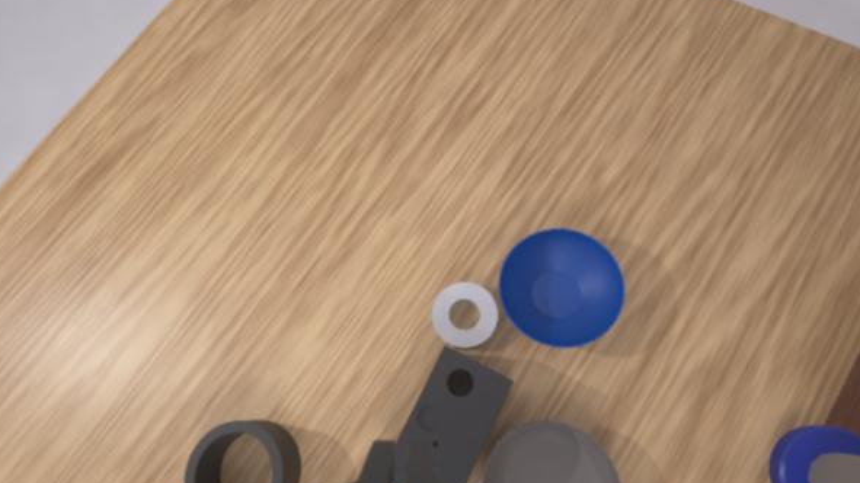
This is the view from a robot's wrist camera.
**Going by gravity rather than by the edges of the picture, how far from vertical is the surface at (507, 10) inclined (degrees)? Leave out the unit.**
90

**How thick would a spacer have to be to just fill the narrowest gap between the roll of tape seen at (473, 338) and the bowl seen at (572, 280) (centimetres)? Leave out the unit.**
1.2

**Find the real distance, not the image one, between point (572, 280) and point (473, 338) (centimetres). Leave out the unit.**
12.1

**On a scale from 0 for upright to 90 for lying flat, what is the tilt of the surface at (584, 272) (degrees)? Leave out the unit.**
55

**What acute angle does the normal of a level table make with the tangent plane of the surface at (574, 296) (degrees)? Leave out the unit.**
88

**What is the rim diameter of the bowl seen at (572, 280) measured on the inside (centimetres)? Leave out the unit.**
11.6

